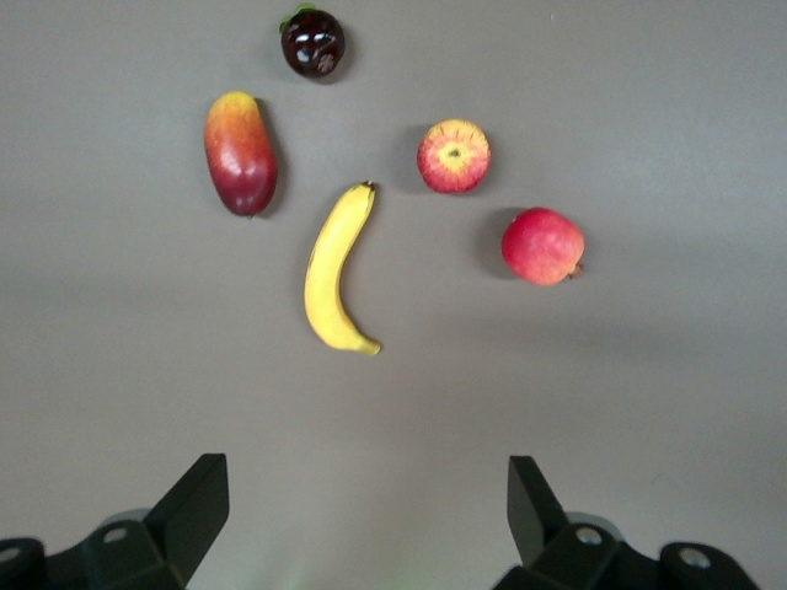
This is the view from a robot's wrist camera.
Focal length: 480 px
> Scanning the photo from the right edge inward, does the apple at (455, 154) show up earlier than the dark purple fruit at (312, 36)?
A) yes B) no
A
> From the camera's view, the space between the banana and the apple lies on which side of the banana, left or right?
A) right B) left
A
> Sweeping your gaze down the frame from its upper edge, which would you notice first, the dark purple fruit at (312, 36) or the apple?
A) the apple B) the dark purple fruit
B
